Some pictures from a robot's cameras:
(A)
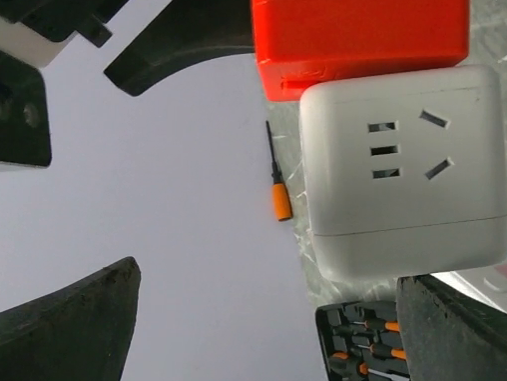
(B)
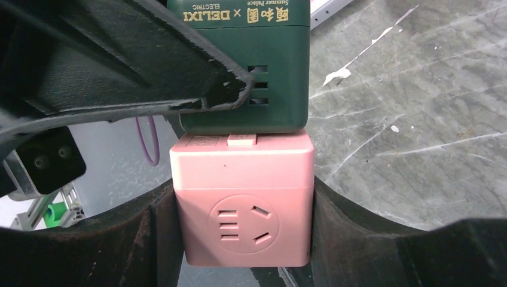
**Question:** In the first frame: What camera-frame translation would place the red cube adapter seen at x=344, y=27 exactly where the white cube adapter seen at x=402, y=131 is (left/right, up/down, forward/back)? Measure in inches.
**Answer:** 0.6 right, then 1.1 down, then 0.1 forward

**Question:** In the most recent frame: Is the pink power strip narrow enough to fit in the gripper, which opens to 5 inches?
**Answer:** yes

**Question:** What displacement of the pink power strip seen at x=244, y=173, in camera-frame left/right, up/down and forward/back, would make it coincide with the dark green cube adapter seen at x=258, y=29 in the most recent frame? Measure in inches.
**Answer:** 0.2 right, then 2.1 up, then 0.3 back

